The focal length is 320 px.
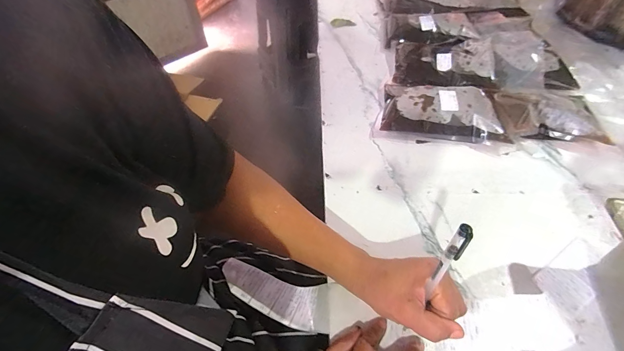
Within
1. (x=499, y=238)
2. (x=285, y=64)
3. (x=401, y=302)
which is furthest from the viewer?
(x=285, y=64)

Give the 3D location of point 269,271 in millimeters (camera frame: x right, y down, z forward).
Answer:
(-56, 125, 416)

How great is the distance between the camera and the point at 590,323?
337 mm

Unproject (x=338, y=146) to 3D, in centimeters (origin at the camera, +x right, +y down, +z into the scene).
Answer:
(4.2, -4.5, 49.8)

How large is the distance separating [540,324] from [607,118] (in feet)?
1.41

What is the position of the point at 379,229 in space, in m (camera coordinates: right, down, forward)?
(0.086, 0.069, 0.407)

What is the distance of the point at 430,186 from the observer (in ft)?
1.46

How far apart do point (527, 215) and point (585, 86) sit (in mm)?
331

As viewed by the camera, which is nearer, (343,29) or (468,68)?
(468,68)

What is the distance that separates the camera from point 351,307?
13.63 inches

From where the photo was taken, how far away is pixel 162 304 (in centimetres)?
17.6

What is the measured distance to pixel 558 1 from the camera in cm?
70.9

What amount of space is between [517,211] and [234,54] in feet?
6.24

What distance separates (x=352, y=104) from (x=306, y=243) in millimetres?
309

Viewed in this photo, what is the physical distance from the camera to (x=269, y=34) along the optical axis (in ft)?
4.91

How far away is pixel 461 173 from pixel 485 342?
0.23m

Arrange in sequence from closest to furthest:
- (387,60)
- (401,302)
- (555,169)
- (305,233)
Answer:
(401,302)
(305,233)
(555,169)
(387,60)

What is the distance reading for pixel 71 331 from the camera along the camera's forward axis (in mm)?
152

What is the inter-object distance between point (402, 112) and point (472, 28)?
27.9 centimetres

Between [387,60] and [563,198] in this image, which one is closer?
[563,198]

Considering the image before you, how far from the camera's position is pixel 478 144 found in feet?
1.61

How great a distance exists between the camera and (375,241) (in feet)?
1.31

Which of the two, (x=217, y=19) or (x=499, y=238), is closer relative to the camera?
(x=499, y=238)
